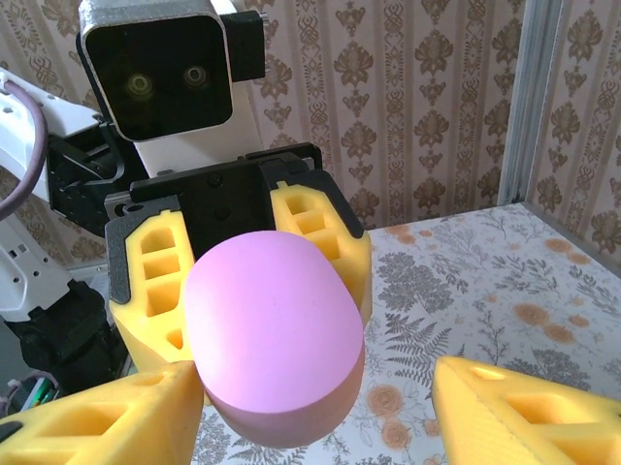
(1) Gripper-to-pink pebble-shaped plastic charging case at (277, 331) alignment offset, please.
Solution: Go 0.9 cm to the left and 1.4 cm up.
